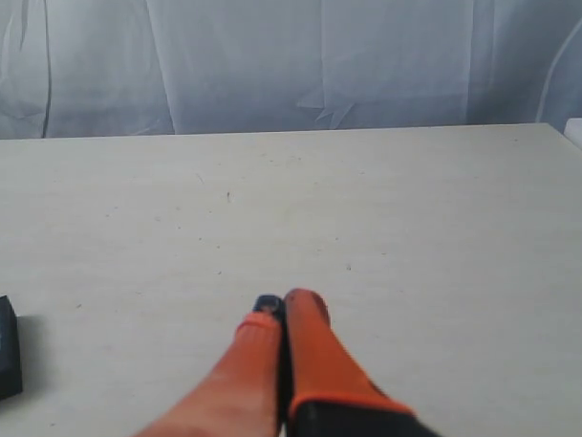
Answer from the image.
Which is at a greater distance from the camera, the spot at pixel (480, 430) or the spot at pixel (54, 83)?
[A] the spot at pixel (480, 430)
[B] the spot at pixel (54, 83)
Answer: B
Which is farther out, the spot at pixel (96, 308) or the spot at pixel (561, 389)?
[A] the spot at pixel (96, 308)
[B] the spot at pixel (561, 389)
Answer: A
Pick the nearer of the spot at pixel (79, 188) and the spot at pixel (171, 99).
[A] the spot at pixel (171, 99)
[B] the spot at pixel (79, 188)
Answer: B
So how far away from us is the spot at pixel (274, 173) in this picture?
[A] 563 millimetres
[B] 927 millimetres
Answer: A
